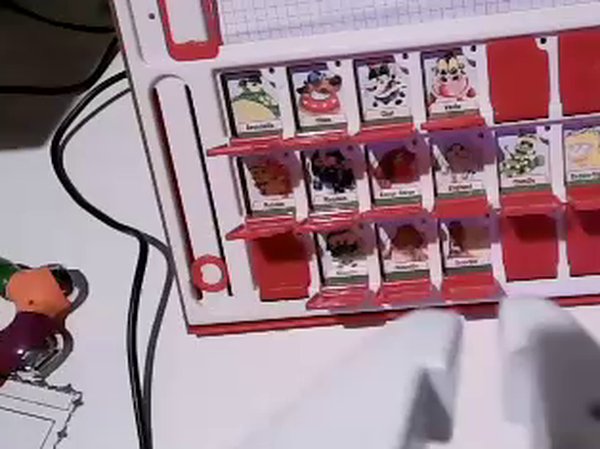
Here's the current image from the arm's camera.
Q: Measured from the camera, is pixel <461, 197> farther than pixel <344, 411>? Reply YES or NO.
A: YES.
Q: Which is further off, pixel <356, 413> or pixel <106, 323>? Answer in a sentence.
A: In terms of distance to the camera, between pixel <356, 413> and pixel <106, 323> the larger belongs to pixel <106, 323>.
Q: So how far away from us is pixel <549, 161> in this picture, in cm? Answer in a sentence.
A: The photo places pixel <549, 161> at a depth of 29.8cm.
Q: Estimate the camera's range to pixel <407, 27>. (Unit: cm) Answer in a sentence.
A: The distance from the camera to pixel <407, 27> is 29.8cm.
Q: Report the point-to-point distance between pixel <461, 197> and pixel <25, 402>. (Unit: cm) Answer in a sentence.
A: The 3D distance between pixel <461, 197> and pixel <25, 402> comes to 25.0cm.
